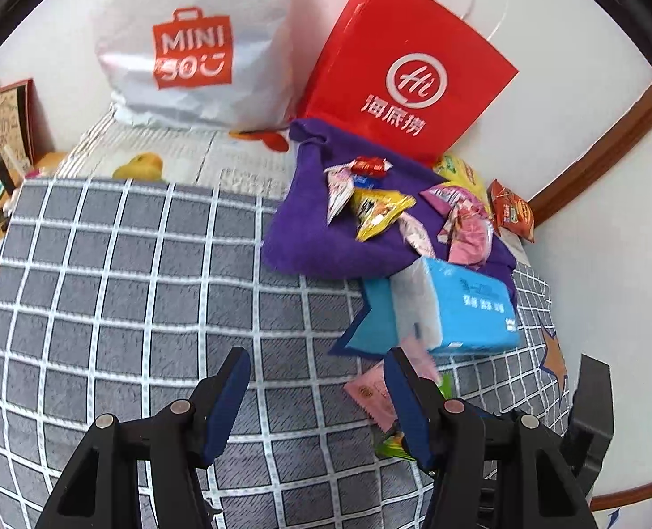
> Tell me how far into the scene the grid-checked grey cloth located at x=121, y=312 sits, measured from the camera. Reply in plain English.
Estimated at 15.8 cm.
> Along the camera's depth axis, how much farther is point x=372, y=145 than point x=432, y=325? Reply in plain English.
15.6 cm farther.
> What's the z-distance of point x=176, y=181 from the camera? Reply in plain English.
23.9 cm from the camera.
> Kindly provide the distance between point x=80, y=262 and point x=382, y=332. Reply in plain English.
I get 27.4 cm.
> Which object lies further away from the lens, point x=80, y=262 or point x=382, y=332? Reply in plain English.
Point x=382, y=332, by depth.
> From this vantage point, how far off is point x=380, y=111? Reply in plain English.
33.5 cm or so.
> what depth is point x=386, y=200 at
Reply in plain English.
It's about 25.5 cm away.
